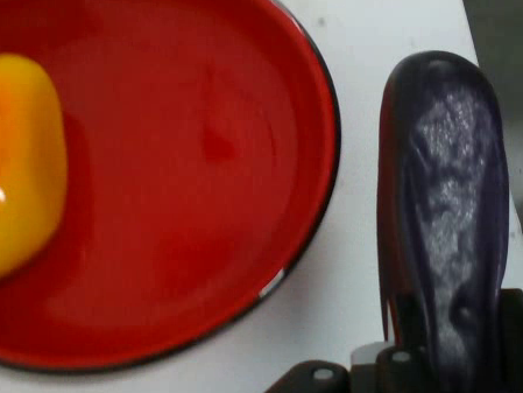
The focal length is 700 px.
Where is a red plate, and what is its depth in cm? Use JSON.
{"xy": [193, 168], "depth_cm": 39.2}
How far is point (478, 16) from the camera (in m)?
1.22
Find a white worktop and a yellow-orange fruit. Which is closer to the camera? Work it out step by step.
White worktop: at (358, 42), depth ≈ 41.0 cm
Yellow-orange fruit: at (9, 168), depth ≈ 35.1 cm
Depths: 35.1 < 41.0
Answer: yellow-orange fruit
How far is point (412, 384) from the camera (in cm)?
13.2
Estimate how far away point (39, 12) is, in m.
0.40
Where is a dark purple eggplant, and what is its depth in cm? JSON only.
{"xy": [446, 226], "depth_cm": 18.8}
